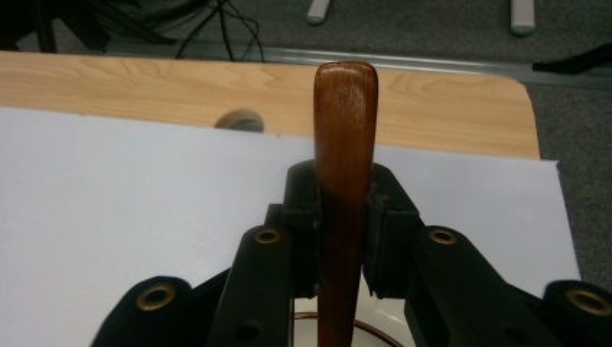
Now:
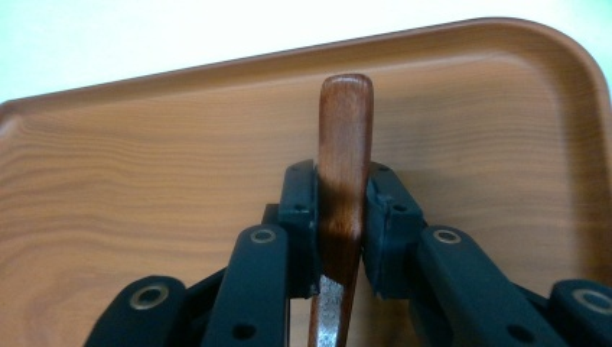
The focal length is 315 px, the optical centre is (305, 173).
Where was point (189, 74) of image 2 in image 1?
out of view
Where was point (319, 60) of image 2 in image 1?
out of view
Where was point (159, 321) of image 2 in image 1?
on the gripper
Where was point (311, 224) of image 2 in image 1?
on the gripper
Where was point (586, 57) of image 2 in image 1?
out of view
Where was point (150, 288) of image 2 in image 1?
on the gripper
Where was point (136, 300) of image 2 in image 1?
on the gripper
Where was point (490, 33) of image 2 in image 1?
out of view
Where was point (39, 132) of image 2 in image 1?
out of view
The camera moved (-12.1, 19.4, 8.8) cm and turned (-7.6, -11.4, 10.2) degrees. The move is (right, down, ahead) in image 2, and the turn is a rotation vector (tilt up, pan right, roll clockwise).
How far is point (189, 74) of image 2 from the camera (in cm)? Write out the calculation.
In image 1: out of view, so can't triangulate
Depth by eye ≈ 17.2 cm
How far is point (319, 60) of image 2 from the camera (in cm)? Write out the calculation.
In image 1: out of view, so can't triangulate
Depth by eye ≈ 14.3 cm
